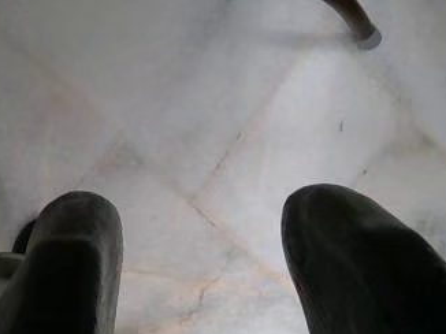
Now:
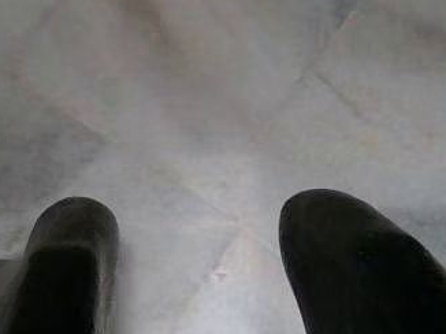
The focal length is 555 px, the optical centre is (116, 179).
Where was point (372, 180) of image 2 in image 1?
[214, 239]
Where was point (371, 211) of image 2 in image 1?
on the gripper
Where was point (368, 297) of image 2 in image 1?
on the gripper
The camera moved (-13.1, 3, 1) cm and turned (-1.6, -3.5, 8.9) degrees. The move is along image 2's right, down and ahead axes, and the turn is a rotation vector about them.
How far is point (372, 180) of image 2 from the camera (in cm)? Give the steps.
In image 1: (214, 239)
Lens distortion: small
With the camera's turn undone = (214, 239) rotated by (1.6, 3.5, -8.9) degrees = (256, 205)
Shift in x = 256 - 372 = -116 px
Pixels from centre = 256 - 116 = 140 px
Depth = (focal length * move right - pixels from centre * move ahead) / shift = (555 * (-13.1) - 140 * 1) / (-116) = (-7270.5 - 140) / (-116) = -7410.5 / (-116) = 63.9 cm
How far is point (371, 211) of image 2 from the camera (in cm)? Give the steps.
In image 1: it moves with the camera, so can't triangulate
Depth by eye ~ 8.8 cm
